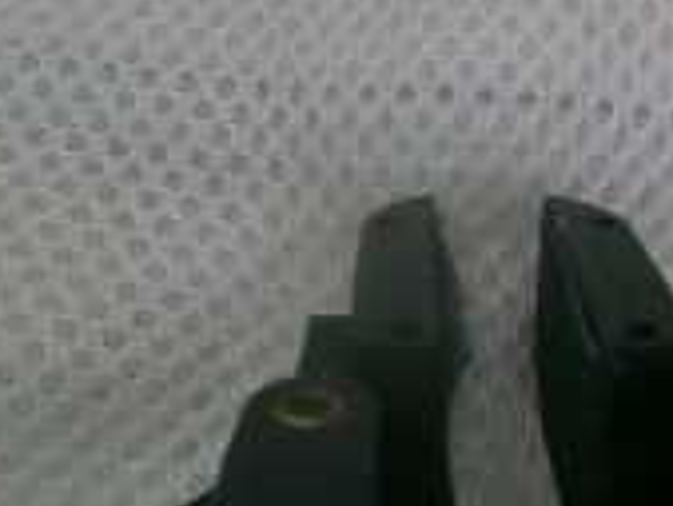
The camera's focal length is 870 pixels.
- Find the depth of the spot at pixel (x=579, y=33).
- Roughly 4.8 inches from the viewpoint.
- If I'm looking through this camera, how far away is the spot at pixel (x=336, y=25)?
- It's about 5.3 inches away.
- Guess how far the spot at pixel (x=348, y=21) is from the lens.
- It's 5.3 inches away.
- Are the camera and the spot at pixel (x=440, y=109) less than 10 inches apart? Write 1 for yes and 0 for no.
- 1
- What's the distance from my viewpoint to the spot at pixel (x=260, y=320)?
- I'd say 4.9 inches.
